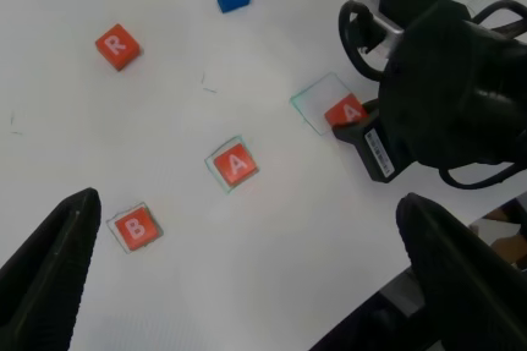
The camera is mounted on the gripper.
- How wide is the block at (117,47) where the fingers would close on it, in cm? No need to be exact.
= 3
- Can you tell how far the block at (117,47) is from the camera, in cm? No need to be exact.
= 37
